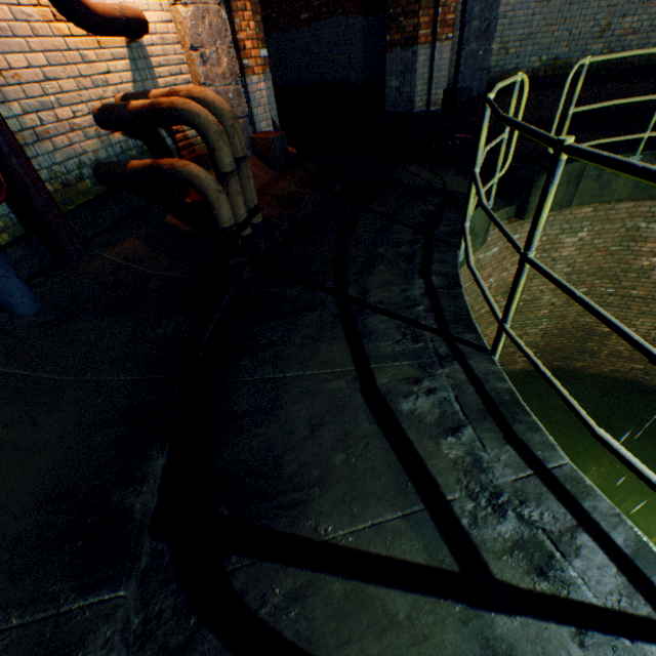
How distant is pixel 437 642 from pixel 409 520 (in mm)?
387

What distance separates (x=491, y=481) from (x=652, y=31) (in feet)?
32.2

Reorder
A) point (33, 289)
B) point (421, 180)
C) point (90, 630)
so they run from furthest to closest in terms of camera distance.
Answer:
point (421, 180), point (33, 289), point (90, 630)

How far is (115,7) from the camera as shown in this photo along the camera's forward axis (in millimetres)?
2805

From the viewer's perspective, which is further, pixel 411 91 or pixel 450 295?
pixel 411 91

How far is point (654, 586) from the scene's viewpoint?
1193 millimetres

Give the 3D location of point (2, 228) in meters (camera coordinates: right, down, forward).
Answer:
(-2.44, -0.75, 2.46)

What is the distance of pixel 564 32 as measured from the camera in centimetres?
654

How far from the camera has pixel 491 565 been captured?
129cm

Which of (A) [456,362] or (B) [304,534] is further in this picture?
(A) [456,362]

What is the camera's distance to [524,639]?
1123 millimetres

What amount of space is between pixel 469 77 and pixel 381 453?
805 cm

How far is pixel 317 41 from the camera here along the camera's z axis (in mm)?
9078

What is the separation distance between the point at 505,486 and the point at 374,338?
116 centimetres

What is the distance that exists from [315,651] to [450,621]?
1.61 ft

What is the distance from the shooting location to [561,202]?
511 cm

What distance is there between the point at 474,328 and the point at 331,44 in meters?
9.96

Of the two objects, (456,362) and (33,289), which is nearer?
(456,362)

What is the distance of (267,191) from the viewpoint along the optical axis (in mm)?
4523

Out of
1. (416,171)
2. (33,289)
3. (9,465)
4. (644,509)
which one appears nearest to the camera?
(9,465)

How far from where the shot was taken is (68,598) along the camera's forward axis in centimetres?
123

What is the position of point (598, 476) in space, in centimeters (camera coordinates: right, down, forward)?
(814, 447, 989)

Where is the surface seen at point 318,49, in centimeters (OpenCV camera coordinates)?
(-27, -780, 919)
